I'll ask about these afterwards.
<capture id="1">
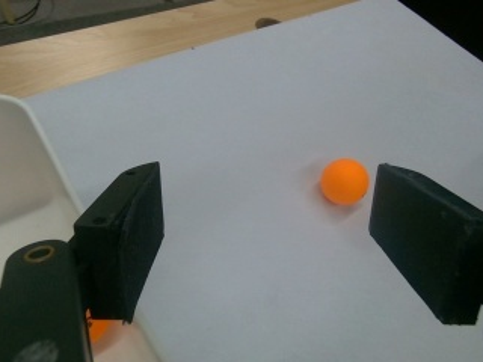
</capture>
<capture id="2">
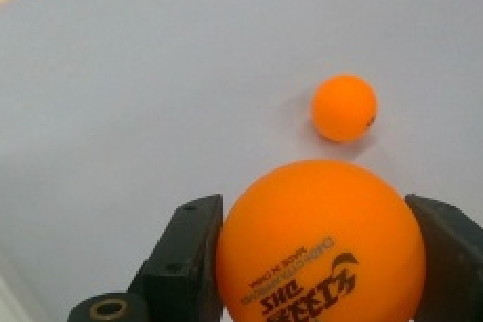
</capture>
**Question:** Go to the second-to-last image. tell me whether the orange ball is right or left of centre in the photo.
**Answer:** right

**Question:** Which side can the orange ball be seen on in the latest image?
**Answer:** right

